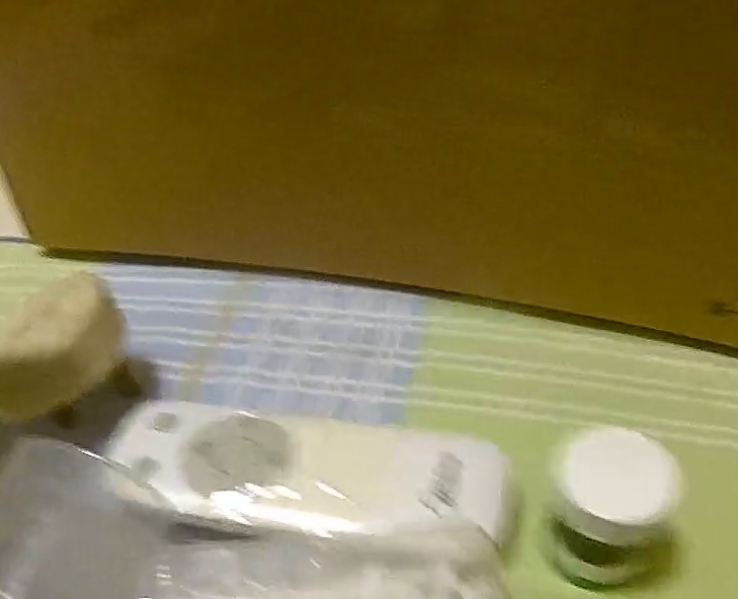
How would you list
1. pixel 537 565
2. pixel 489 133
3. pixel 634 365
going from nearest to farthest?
1. pixel 537 565
2. pixel 489 133
3. pixel 634 365

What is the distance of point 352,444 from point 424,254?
8.4cm

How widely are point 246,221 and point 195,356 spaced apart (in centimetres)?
5.4

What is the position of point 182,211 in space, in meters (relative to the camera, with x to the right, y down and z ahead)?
(-0.070, -0.035, 0.283)

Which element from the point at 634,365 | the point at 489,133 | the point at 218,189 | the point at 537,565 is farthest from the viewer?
the point at 218,189

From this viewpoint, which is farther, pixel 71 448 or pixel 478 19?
pixel 71 448

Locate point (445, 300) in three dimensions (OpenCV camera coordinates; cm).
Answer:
(2.8, 0.0, 27.5)

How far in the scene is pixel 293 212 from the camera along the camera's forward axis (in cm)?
26.7

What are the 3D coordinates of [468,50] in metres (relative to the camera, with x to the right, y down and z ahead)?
(0.028, -0.072, 0.208)

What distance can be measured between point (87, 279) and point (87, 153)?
0.066 metres

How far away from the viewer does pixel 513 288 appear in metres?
0.261

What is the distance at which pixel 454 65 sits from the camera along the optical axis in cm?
21.2

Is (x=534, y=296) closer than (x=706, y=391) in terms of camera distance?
No

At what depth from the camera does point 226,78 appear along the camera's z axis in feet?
0.773

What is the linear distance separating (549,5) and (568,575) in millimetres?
152

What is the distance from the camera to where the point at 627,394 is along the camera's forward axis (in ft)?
0.773

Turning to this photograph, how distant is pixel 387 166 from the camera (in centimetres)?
24.3

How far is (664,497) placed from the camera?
0.167 metres

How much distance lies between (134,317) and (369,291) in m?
0.090

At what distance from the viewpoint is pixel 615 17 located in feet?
0.614

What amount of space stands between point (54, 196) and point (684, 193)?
0.777 feet

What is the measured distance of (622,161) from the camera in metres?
0.215

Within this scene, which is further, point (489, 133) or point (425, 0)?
point (489, 133)
